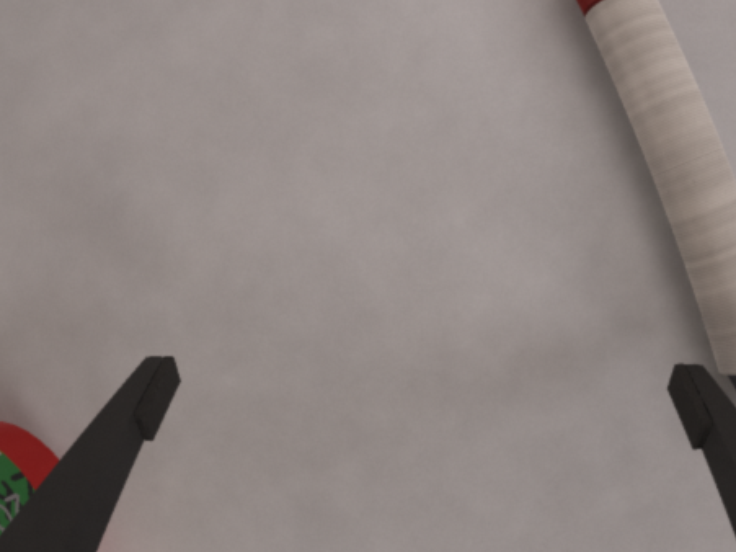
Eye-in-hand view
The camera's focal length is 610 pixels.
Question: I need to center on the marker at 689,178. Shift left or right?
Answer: right

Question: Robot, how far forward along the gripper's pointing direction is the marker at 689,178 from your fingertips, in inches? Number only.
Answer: 0.6

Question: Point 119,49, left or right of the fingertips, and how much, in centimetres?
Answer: 7.7 to the left

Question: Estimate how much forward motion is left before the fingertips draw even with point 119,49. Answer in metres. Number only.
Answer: 0.055

